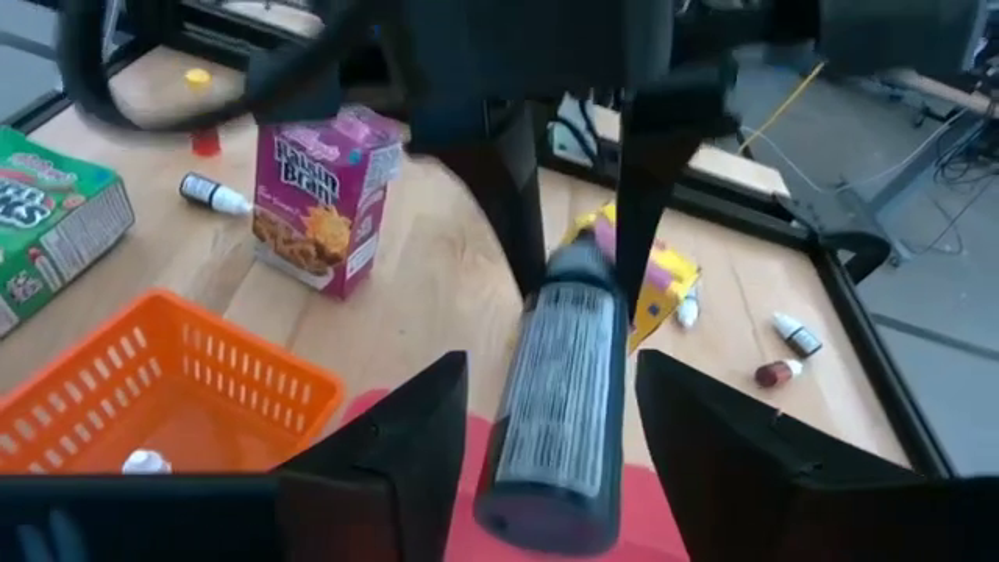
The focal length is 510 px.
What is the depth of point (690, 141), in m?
0.132
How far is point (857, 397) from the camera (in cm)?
44.9
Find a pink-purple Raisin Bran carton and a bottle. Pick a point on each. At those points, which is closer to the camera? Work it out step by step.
Pink-purple Raisin Bran carton: pixel (328, 161), depth ≈ 26.8 cm
Bottle: pixel (550, 484), depth ≈ 10.9 cm
Compare the depths: 10.9 < 26.8
Answer: bottle
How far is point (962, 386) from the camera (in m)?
2.028
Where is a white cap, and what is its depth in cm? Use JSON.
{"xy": [150, 459], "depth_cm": 21.2}
